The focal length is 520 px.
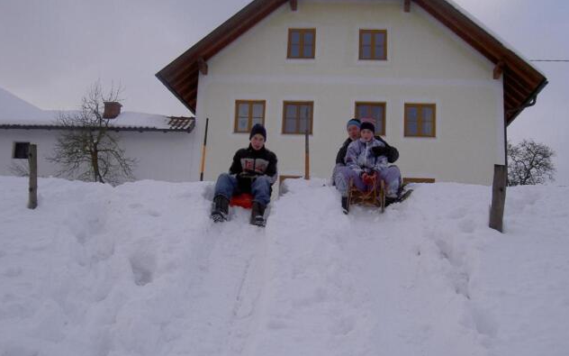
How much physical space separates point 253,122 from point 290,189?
6341mm

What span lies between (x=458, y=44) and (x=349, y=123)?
6.95 m

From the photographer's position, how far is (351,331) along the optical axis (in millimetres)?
4964

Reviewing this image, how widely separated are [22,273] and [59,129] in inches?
430

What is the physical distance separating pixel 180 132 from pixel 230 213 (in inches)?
292

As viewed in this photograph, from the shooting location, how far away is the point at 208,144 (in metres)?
14.2

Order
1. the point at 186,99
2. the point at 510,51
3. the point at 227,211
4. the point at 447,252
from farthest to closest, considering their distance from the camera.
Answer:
the point at 186,99
the point at 510,51
the point at 227,211
the point at 447,252

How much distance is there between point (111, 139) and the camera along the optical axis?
1500 centimetres

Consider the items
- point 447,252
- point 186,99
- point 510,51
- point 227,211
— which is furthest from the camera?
point 186,99

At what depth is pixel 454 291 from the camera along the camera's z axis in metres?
5.46

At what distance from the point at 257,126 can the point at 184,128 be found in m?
6.72

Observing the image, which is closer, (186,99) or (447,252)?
(447,252)

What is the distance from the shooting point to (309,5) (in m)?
14.8

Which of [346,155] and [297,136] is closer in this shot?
[346,155]

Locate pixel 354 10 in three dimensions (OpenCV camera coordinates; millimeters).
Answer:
(1957, -4699, 14653)

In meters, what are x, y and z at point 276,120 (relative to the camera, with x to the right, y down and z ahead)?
(-0.21, -1.56, 14.16)

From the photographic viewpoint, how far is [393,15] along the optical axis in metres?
14.5

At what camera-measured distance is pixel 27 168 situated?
616 inches

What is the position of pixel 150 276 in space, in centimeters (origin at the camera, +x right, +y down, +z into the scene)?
(-151, 111, 591)

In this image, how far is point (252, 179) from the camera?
7.95 m

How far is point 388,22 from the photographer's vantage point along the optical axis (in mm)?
14535

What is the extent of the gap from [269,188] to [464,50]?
895 cm

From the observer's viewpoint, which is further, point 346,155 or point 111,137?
point 111,137
